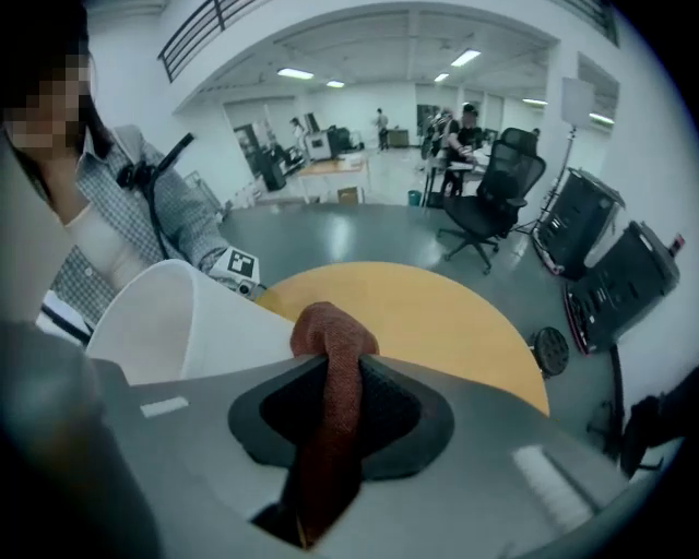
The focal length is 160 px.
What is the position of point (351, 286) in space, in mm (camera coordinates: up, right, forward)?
(-34, 12, 473)

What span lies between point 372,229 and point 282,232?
1197 millimetres

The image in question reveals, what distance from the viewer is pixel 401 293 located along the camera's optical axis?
0.44 metres

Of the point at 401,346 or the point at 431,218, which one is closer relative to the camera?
the point at 401,346

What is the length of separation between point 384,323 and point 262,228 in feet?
7.99

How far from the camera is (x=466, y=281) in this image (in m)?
1.24

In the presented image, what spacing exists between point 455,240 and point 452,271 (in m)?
0.43

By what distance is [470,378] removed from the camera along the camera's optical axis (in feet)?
0.91

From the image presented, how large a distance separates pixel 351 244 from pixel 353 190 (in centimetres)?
119.1

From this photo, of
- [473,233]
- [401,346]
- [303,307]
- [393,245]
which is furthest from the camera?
[393,245]

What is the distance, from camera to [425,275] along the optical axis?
45.6 cm

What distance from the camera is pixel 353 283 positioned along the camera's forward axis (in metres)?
0.48

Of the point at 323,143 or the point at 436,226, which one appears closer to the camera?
the point at 436,226

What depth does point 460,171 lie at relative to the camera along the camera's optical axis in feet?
3.52

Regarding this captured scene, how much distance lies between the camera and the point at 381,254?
1.57m

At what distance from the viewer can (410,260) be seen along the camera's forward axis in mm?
1472

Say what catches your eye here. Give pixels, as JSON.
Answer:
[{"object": "cloth", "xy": [324, 437]}]

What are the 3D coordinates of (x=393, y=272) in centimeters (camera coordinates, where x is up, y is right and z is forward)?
(0.8, 13.9, 48.1)
